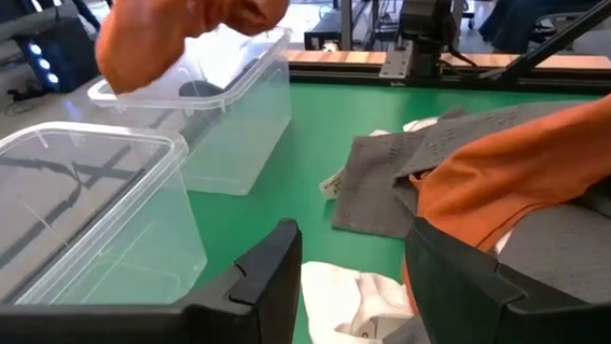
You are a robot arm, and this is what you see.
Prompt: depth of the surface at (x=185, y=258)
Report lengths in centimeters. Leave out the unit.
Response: 35.3

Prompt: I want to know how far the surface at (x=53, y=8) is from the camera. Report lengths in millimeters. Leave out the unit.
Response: 3307

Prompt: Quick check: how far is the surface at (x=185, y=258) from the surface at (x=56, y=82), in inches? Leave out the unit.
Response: 142.9

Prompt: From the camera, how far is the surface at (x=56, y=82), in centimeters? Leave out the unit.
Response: 318.2

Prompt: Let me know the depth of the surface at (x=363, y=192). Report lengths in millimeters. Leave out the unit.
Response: 418

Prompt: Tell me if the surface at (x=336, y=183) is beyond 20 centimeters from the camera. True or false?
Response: true

